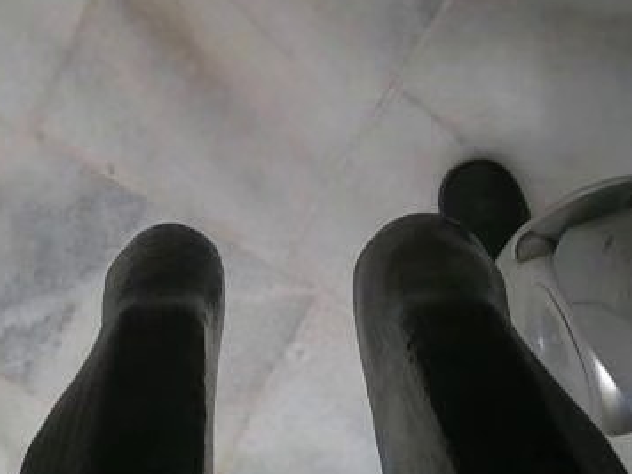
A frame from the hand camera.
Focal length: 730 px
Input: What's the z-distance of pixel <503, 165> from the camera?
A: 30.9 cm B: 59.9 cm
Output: B
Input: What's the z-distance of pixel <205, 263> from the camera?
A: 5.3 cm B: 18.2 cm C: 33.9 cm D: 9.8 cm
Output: D
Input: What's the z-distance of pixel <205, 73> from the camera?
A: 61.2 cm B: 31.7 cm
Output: A
